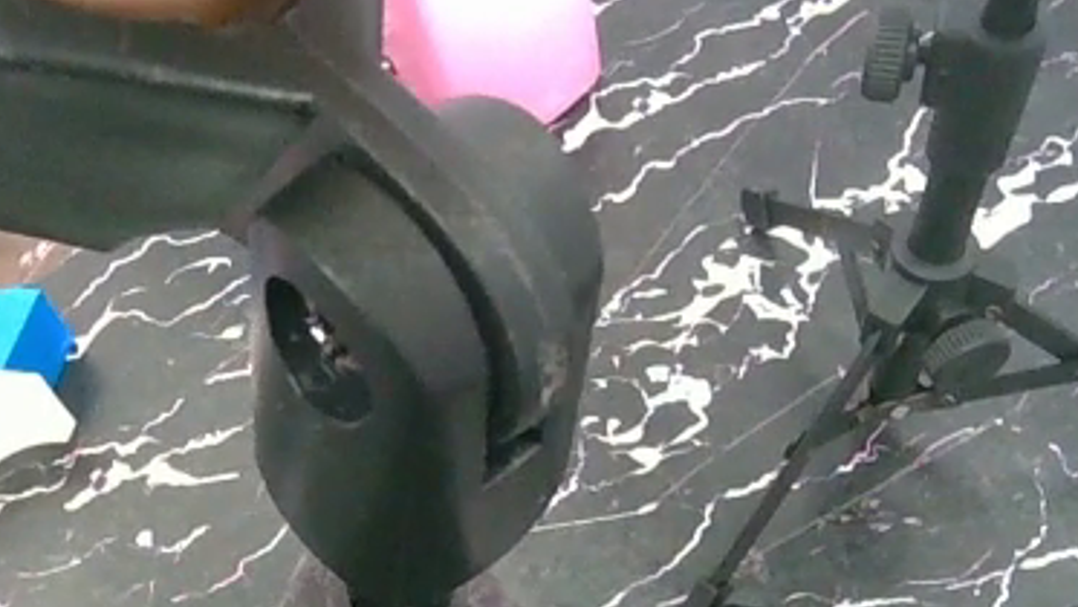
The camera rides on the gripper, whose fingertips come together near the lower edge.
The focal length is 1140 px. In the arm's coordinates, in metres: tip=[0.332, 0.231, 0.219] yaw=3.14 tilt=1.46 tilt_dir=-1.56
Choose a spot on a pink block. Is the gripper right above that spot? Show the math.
Pink block: at (489, 15)
Where the gripper would land: (406, 584)
Offset right in the picture ≈ 0.008 m
Offset up in the picture ≈ 0.302 m
Picture right, in the arm's axes = (cos(yaw), sin(yaw)) = (cos(3.14), sin(3.14)) = (-1.000, 0.002)
Picture up, in the arm's axes = (-sin(yaw), cos(yaw)) = (-0.002, -1.000)
Move = offset right × picture right + offset up × picture up = 0.008 × (-1.000, 0.002) + 0.302 × (-0.002, -1.000) = (-0.009, -0.302) m
Goal = tip + move = (0.332, 0.231) + (-0.009, -0.302) = (0.323, -0.071) m
Distance to move = √((-0.009)² + (-0.302)²) = 0.302 m
Lined up (within 0.02 m)? 0.302 ≥ 0.02, so no
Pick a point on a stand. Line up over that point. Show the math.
Stand: at (940, 319)
Where the gripper would land: (406, 584)
Offset right in the picture ≈ 0.125 m
Offset up in the picture ≈ 0.128 m
Picture right, in the arm's axes = (cos(yaw), sin(yaw)) = (cos(3.14), sin(3.14)) = (-1.000, 0.002)
Picture up, in the arm's axes = (-sin(yaw), cos(yaw)) = (-0.002, -1.000)
Move = offset right × picture right + offset up × picture up = 0.125 × (-1.000, 0.002) + 0.128 × (-0.002, -1.000) = (-0.125, -0.128) m
Goal = tip + move = (0.332, 0.231) + (-0.125, -0.128) = (0.207, 0.103) m
Distance to move = √((-0.125)² + (-0.128)²) = 0.179 m
Lined up to begin with (within 0.02 m)? 0.179 ≥ 0.02, so no
